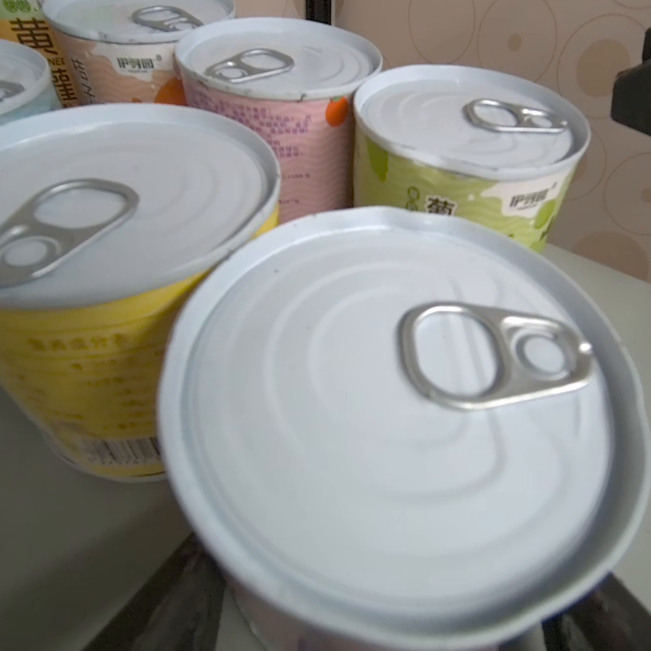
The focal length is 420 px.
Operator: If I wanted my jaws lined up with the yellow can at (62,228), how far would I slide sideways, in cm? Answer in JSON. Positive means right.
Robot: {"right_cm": -6.1}
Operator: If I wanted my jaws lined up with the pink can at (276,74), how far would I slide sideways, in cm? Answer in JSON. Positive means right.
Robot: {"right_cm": -3.5}
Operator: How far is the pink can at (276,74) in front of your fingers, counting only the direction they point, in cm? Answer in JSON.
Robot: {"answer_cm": 10.5}
